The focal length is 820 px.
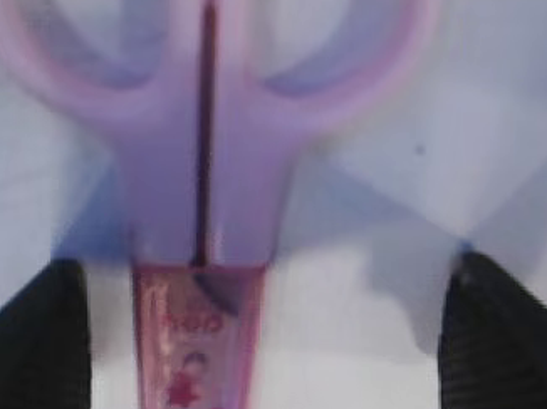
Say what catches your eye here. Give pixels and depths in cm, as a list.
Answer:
- blade sheath (203,391): 12.4 cm

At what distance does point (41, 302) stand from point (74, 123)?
0.075ft

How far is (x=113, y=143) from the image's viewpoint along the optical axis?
0.107 m

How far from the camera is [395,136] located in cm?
10.9

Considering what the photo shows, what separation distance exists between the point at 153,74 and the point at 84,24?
1.0 centimetres

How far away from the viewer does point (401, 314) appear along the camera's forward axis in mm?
125

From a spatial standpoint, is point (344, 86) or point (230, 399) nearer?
point (344, 86)

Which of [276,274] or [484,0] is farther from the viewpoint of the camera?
[276,274]

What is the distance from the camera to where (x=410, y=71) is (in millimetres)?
103

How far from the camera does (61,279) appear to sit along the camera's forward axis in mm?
110

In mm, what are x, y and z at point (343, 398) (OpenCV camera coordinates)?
(11, 30, 134)

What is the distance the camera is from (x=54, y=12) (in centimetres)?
9.8

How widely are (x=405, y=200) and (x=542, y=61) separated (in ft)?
0.086

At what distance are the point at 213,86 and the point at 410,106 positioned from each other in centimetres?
2.6

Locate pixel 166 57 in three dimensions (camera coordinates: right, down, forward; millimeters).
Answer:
(-13, -18, 101)

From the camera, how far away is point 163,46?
100mm

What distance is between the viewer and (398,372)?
13.2 centimetres
